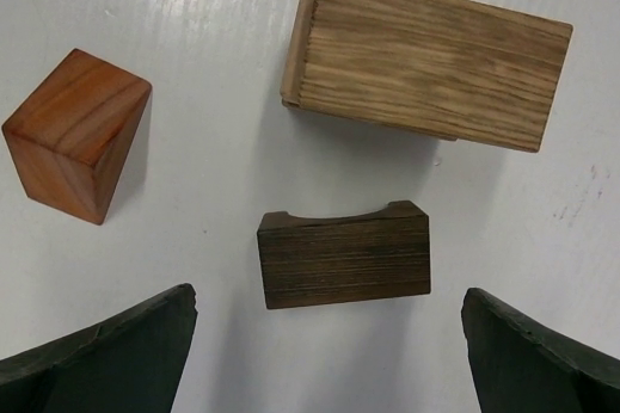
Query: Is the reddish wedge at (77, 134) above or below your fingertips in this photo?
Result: The reddish wedge at (77, 134) appears above the fingertips in the photo.
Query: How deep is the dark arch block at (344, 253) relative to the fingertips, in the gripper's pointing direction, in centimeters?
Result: Still 1.9 cm.
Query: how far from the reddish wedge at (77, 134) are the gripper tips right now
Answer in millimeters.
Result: Something like 97 mm.
